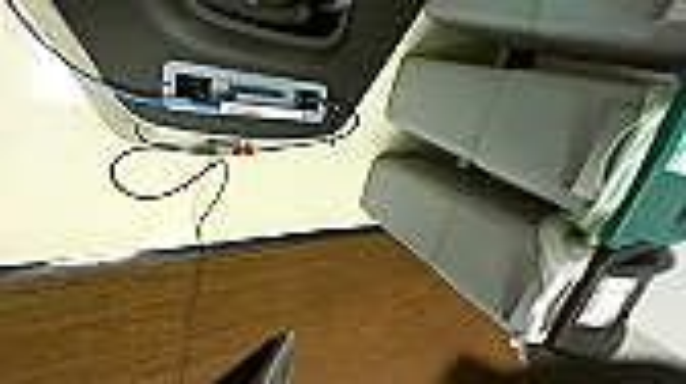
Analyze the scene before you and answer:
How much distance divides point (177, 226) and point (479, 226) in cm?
72.3

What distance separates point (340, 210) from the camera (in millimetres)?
1196

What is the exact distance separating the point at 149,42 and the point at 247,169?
1.784 ft

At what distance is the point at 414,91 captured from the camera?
102.2 cm

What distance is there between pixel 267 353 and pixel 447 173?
40.36 inches

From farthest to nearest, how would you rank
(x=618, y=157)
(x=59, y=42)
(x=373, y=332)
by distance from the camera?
(x=373, y=332) > (x=618, y=157) > (x=59, y=42)

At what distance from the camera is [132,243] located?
85.2cm

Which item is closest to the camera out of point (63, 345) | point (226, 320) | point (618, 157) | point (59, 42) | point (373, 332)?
point (59, 42)

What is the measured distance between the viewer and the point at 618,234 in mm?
661

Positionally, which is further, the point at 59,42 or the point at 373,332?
the point at 373,332

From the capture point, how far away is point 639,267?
73.1 centimetres

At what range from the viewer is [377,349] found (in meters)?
1.679

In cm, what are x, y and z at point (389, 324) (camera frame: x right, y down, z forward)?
(20.9, 58.8, 164.3)

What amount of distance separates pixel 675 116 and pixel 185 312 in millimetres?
1134

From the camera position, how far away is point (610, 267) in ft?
2.301

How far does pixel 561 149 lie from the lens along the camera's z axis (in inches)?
28.02

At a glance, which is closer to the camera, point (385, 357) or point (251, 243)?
point (251, 243)

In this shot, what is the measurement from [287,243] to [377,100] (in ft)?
1.651

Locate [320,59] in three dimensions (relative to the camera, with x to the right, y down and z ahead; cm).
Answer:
(-3.2, -19.3, 53.6)

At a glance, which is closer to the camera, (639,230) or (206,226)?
(639,230)

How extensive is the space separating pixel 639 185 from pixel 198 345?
112.6cm

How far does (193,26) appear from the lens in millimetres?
417

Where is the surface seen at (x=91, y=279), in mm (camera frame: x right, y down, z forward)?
(-563, 197, 830)
